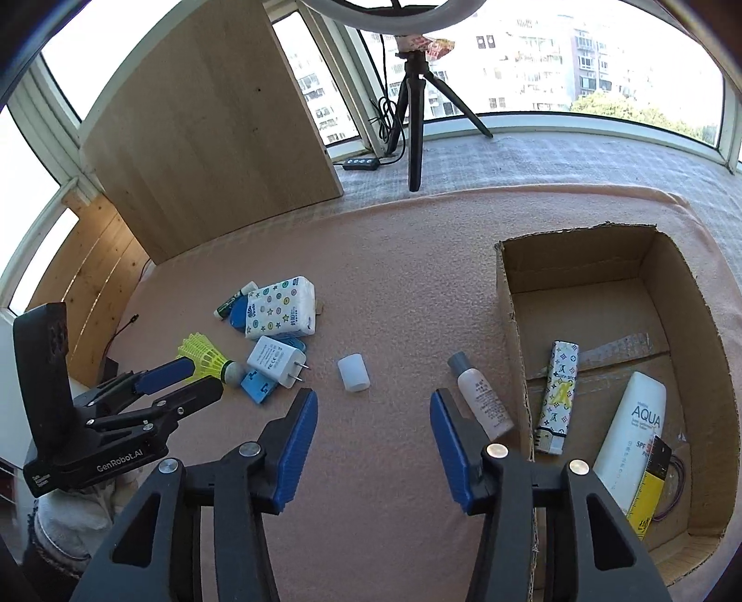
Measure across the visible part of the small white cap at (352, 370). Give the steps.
Actual span ≈ 3.1 cm
Edge pixels: (348, 355), (359, 391)
Span in pixels = √((359 − 348)² + (391 − 355)²) = 38 px
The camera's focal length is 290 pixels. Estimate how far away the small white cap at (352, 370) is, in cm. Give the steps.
Distance from the camera = focal length × actual span ÷ span in pixels = 290 × 3.1 ÷ 38 = 23.7 cm
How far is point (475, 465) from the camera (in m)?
0.068
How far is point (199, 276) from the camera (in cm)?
44.2
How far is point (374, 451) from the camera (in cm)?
20.6
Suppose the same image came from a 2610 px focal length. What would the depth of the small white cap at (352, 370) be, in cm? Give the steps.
Distance from the camera = focal length × actual span ÷ span in pixels = 2610 × 3.1 ÷ 38 = 212.9 cm
